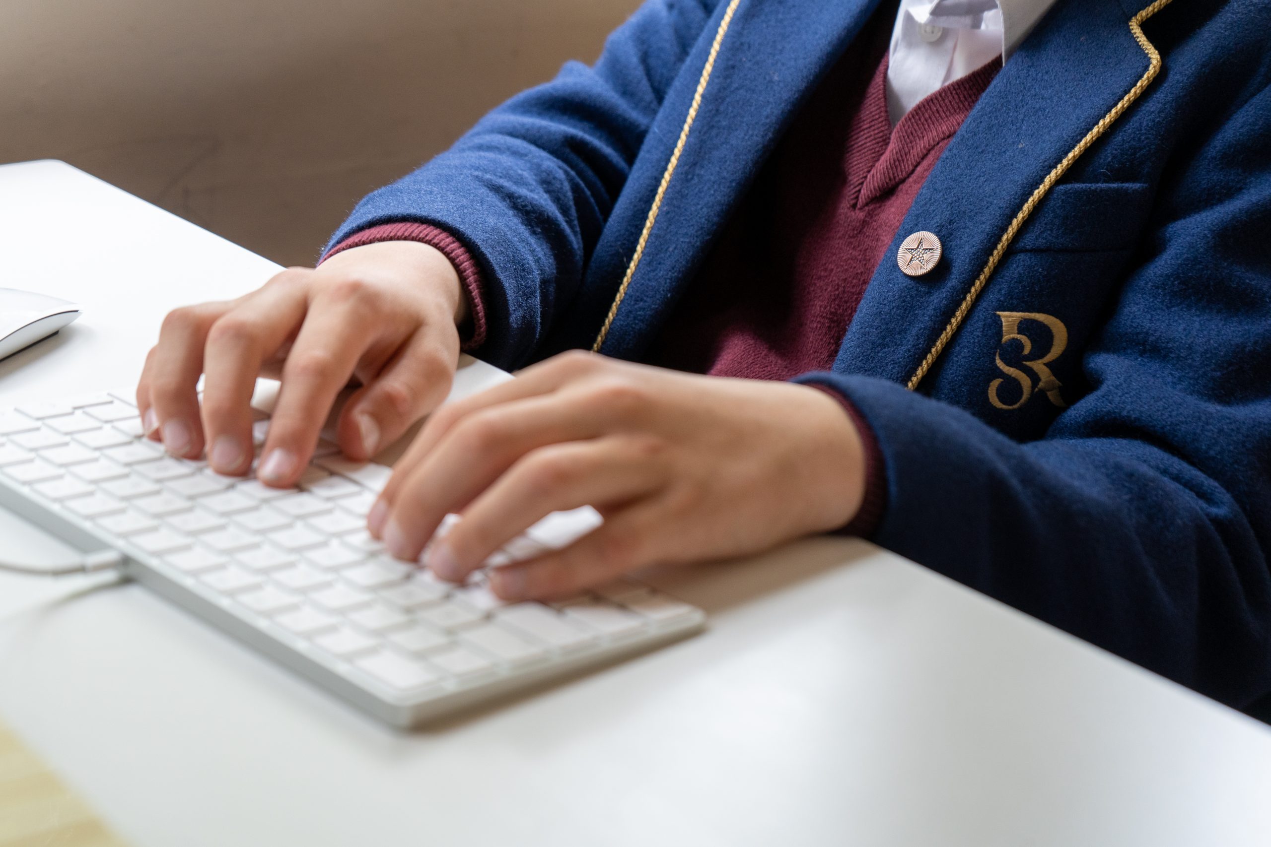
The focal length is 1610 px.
Q1. How far is the keyboard key at column 544, row 625 from the blazer pocket at column 1087, row 219, in cm? Tell me briefly.
A1. Roughly 36 centimetres.

Q2. Is the blazer pocket nearer the camera than the keyboard key at column 544, row 625, or is it the reverse? Tell me briefly.
A2. The keyboard key is in front.

